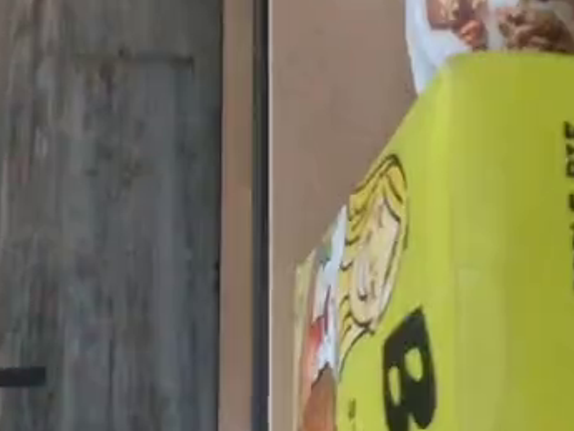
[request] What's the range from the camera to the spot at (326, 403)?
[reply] 22.7cm.
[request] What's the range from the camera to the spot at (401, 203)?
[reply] 17.8cm.
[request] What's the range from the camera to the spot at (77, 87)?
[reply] 110.3cm.
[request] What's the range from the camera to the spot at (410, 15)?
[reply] 32.1cm.
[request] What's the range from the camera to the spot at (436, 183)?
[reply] 16.0cm.
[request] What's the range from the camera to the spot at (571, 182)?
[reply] 15.5cm.
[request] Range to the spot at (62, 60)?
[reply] 111.0cm.
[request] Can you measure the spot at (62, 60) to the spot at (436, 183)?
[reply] 100.2cm.
